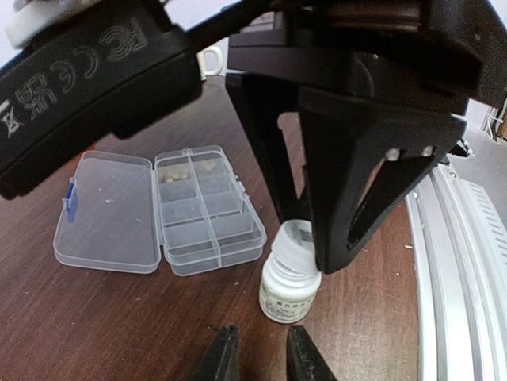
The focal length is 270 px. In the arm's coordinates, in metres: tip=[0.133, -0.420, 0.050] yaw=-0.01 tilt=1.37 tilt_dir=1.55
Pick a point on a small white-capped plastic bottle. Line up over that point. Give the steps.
Small white-capped plastic bottle: pixel (291, 281)
Where the gripper would land: (258, 367)
Error right in the image ≈ 0.013 m
Error up in the image ≈ 0.026 m
Image right, in the arm's axes = (cos(yaw), sin(yaw)) = (cos(-0.01), sin(-0.01)) = (1.000, -0.010)
Image up, in the arm's axes = (-sin(yaw), cos(yaw)) = (0.010, 1.000)
Move = error right × image right + error up × image up = 0.013 × (1.000, -0.010) + 0.026 × (0.010, 1.000) = (0.013, 0.026) m
New position = tip + move = (0.133, -0.420) + (0.013, 0.026) = (0.146, -0.394) m
Length of the move = √(0.013² + 0.026²) = 0.029 m
Already lined up (within 0.02 m)? 0.029 ≥ 0.02, so no
